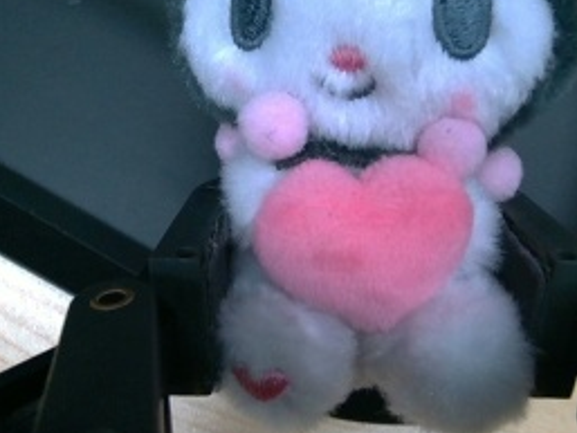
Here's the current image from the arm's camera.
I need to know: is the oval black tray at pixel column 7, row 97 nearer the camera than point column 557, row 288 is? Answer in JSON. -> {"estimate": false}
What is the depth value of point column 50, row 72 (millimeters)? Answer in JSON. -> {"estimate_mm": 135}
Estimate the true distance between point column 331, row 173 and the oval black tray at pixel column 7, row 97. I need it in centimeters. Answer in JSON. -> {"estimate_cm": 11.2}
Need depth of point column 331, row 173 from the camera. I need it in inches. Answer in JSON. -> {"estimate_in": 2.5}
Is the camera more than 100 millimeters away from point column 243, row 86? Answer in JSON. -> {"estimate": false}
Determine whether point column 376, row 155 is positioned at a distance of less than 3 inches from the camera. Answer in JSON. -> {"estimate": true}
